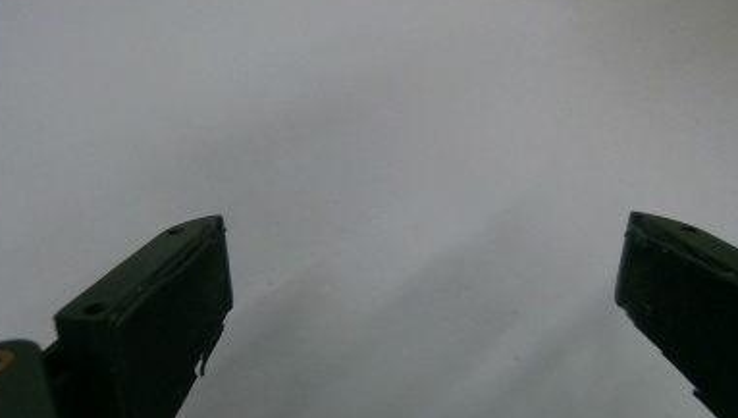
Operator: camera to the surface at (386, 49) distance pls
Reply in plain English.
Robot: Maybe 17.1 cm.
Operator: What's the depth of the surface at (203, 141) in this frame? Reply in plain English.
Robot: I'd say 14.8 cm.
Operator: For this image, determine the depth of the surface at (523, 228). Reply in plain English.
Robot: It's 13.4 cm away.
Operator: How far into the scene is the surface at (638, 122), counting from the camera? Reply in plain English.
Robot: It's roughly 15.5 cm from the lens.
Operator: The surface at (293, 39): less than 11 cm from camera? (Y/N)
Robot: N
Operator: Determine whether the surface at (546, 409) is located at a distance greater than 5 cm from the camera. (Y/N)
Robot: Y
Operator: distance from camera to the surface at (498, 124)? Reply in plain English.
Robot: About 15.4 cm from the camera.
